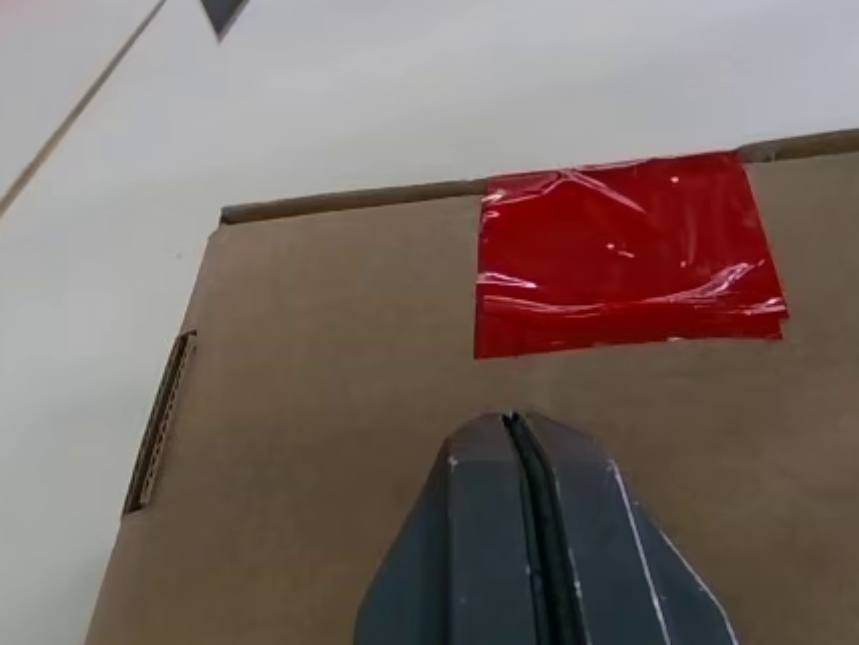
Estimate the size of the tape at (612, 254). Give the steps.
Real size ≈ 4.3 cm
Endpoints: (478, 264), (766, 244)
Size in pixels = √((766 − 478)² + (264 − 244)²) = 289 px
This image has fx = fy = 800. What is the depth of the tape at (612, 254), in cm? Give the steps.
Distance = focal length × real size ÷ size in pixels = 800 × 4.3 ÷ 289 = 11.9 cm
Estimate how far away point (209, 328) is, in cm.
12.8
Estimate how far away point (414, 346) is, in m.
0.12
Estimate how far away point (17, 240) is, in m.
0.27
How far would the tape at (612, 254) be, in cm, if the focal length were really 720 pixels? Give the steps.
Distance = focal length × real size ÷ size in pixels = 720 × 4.3 ÷ 289 = 10.7 cm
